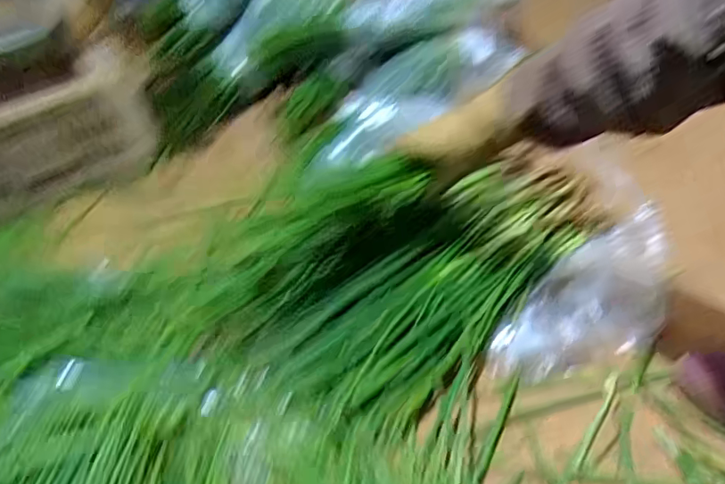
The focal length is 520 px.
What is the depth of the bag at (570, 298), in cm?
62.7
